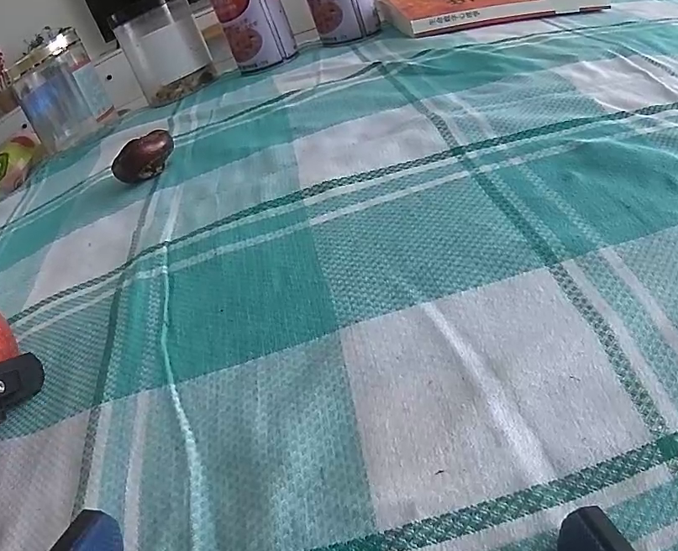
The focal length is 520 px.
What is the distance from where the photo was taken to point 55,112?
475 millimetres

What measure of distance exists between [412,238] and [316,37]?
1.312 feet

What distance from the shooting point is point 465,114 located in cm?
27.6

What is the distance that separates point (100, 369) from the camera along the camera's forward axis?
19.5 cm

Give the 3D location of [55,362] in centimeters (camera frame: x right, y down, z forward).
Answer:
(-13.1, 3.6, 21.2)

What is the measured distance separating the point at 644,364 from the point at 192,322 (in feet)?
0.539

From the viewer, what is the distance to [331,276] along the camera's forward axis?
198 millimetres

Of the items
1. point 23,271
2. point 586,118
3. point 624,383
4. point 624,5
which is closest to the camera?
point 624,383

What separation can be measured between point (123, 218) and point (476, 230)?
0.218 metres

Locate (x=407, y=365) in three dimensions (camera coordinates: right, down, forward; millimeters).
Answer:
(21, 27, 153)

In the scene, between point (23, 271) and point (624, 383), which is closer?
point (624, 383)

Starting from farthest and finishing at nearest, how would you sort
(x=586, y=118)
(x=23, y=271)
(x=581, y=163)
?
(x=23, y=271) → (x=586, y=118) → (x=581, y=163)

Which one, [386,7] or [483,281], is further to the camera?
[386,7]

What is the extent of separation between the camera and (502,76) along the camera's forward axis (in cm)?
31.2

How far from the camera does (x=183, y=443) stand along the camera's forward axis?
15.4 centimetres

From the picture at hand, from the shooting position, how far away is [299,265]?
21.1 centimetres

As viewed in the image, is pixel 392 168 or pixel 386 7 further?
pixel 386 7

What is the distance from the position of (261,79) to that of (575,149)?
1.043 feet

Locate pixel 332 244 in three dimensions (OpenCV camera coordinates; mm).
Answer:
(-3, -13, 214)

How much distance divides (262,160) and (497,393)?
21.3 centimetres

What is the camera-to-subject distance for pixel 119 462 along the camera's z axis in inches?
6.07

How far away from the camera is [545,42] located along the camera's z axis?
0.353m

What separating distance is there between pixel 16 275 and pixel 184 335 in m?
0.196
